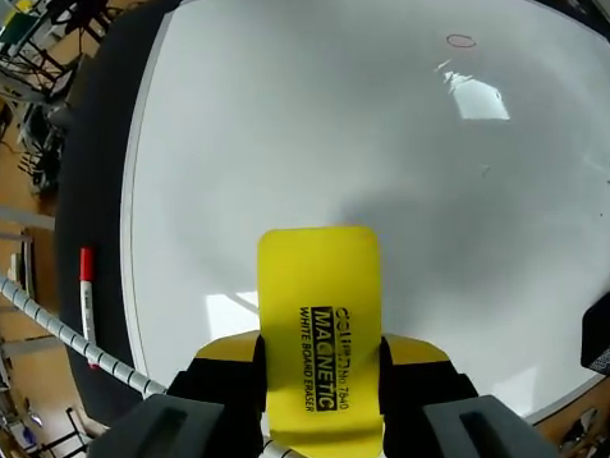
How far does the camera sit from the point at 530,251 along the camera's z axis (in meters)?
0.176

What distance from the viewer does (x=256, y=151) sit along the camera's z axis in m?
0.216

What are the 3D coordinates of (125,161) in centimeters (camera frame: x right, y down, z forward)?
(-19.3, -6.9, 23.7)

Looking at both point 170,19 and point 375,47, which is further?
point 170,19

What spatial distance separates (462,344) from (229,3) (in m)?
0.454

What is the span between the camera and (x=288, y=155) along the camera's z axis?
21.2 cm

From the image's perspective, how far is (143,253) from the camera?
221 millimetres

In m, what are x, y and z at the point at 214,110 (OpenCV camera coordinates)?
(-0.087, -0.110, 0.227)

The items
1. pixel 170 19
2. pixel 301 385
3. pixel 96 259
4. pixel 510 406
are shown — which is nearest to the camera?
pixel 301 385

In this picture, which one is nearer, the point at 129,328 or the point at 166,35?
the point at 129,328

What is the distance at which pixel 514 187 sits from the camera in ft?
0.603

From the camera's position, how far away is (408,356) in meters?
0.080

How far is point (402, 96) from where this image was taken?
8.07 inches

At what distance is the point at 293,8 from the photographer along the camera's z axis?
23.3 cm

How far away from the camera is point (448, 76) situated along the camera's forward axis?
20.1cm

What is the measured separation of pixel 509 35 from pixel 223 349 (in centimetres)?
41.6

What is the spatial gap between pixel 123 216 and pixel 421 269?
279 millimetres

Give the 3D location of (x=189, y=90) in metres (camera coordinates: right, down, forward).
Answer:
(-0.122, -0.141, 0.235)

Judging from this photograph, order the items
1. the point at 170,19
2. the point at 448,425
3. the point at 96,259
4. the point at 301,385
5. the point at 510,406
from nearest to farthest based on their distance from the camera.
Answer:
the point at 448,425, the point at 301,385, the point at 510,406, the point at 96,259, the point at 170,19

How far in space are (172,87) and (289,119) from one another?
14.8cm

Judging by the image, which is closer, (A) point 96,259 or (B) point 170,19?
(A) point 96,259

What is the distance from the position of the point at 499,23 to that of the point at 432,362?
0.389 meters

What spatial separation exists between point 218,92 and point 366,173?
0.162 m
